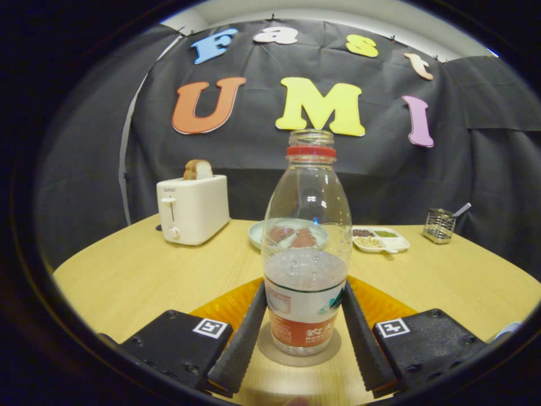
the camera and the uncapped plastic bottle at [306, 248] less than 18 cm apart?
Yes.
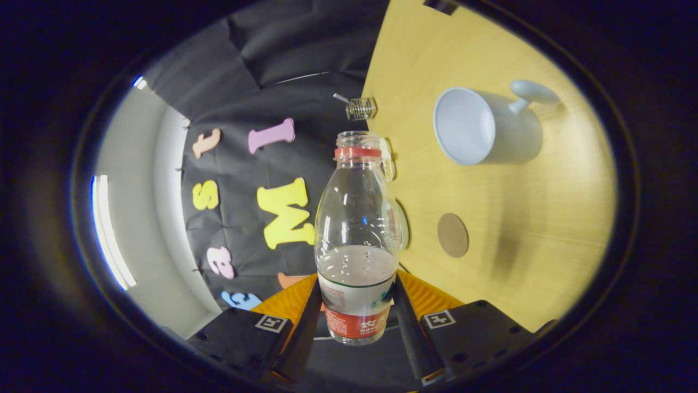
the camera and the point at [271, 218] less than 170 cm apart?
Yes.
